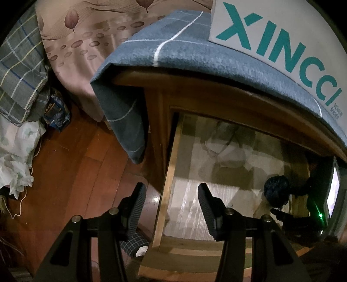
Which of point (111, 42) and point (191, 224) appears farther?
point (111, 42)

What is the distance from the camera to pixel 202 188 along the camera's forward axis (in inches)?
4.09

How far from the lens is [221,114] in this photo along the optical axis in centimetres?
14.3

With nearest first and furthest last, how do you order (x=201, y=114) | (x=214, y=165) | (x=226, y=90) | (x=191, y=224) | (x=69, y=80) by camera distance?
(x=226, y=90) < (x=201, y=114) < (x=191, y=224) < (x=214, y=165) < (x=69, y=80)

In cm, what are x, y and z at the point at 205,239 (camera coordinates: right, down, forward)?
(6.4, 17.2, 20.8)

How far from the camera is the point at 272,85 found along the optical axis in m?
0.053

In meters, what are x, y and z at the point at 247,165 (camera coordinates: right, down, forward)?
(0.176, 0.038, 0.270)

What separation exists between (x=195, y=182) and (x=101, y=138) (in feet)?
1.659

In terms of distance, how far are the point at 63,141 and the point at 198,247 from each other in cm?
77.1

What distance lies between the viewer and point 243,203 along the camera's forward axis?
0.779 feet

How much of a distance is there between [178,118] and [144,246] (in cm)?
38.9

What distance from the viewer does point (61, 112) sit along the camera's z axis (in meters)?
0.520

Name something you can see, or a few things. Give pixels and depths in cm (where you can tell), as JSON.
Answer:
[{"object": "floor", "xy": [71, 164], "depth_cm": 50.7}, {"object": "patterned beige bedspread", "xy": [86, 43]}, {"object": "plaid cloth", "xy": [19, 71]}, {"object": "blue-grey cloth", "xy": [184, 51], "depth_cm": 5.7}, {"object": "wooden cabinet", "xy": [156, 112], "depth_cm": 16.4}, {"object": "drawer", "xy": [168, 173], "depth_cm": 19.1}]

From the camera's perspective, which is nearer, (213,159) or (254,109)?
(254,109)

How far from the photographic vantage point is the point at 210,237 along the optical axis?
21.0 centimetres

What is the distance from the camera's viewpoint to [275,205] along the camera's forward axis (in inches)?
8.56

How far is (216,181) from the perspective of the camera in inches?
10.05

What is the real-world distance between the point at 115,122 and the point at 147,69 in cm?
8.8
